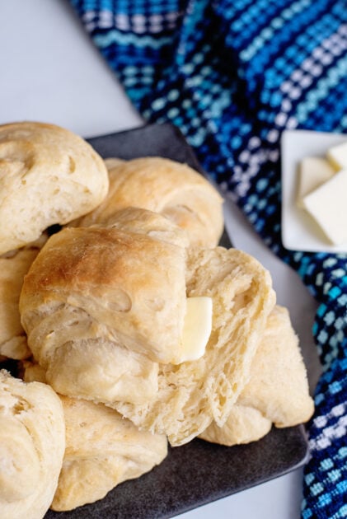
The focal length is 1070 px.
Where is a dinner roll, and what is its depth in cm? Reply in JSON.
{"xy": [222, 353], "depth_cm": 44.3}
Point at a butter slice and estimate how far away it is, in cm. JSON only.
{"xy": [196, 328], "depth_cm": 43.3}
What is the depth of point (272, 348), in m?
0.473
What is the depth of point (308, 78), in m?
0.587
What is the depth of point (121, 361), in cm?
42.1
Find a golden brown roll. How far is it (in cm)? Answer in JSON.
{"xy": [141, 321], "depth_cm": 41.1}
